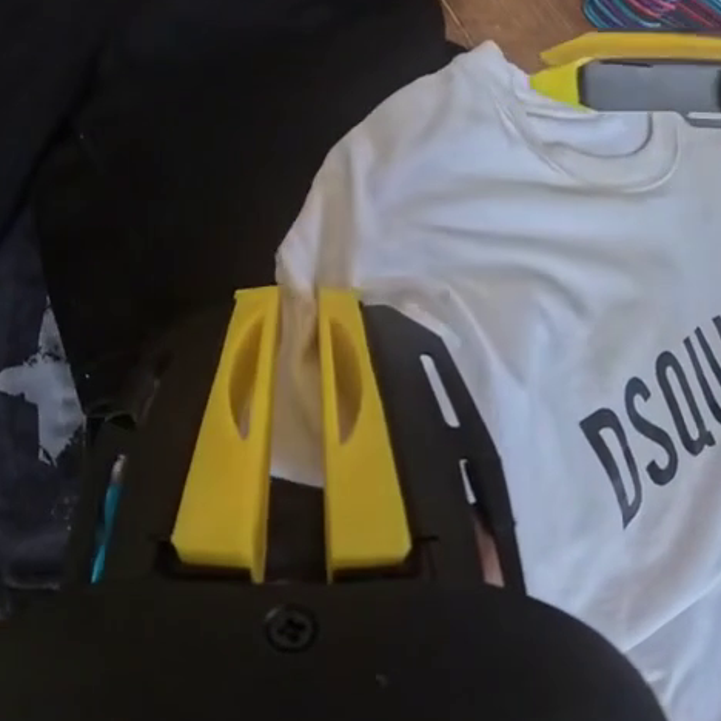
### What distance is there between the surface at (x=71, y=65) and the surface at (x=538, y=345)? I need it in m. Reply in plain English.
0.289 metres or so.

### I need to know if the surface at (x=216, y=271) is closer than 0.1 metres to the camera.
no

### At what distance from the camera does the surface at (x=71, y=65) appear? I need it in m. Reply in plain English.
Close to 0.170 metres.

